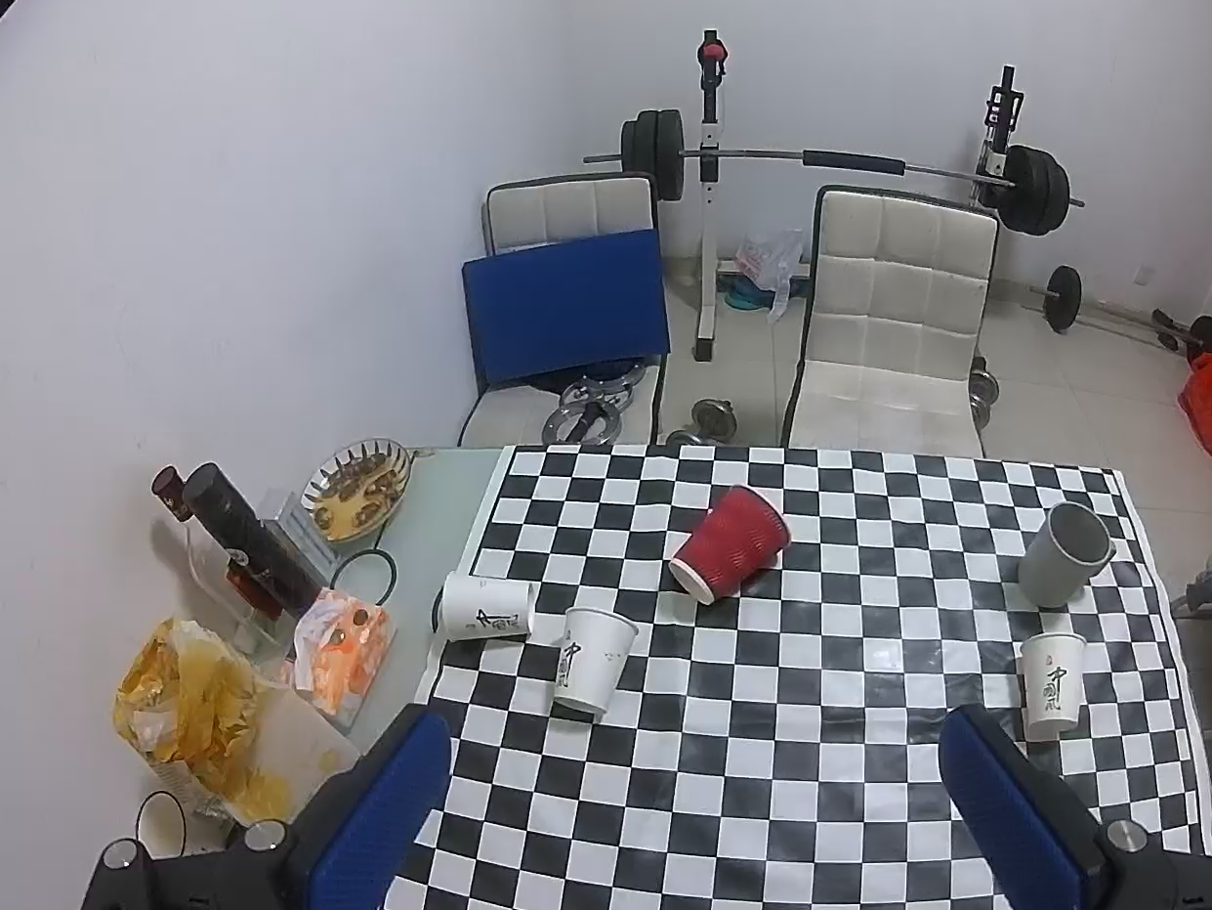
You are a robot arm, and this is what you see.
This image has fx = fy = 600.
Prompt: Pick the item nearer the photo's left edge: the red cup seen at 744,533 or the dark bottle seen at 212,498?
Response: the dark bottle

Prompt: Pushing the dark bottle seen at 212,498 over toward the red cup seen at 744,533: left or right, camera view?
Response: right

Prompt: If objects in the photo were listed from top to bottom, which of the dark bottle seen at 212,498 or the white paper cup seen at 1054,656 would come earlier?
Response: the dark bottle

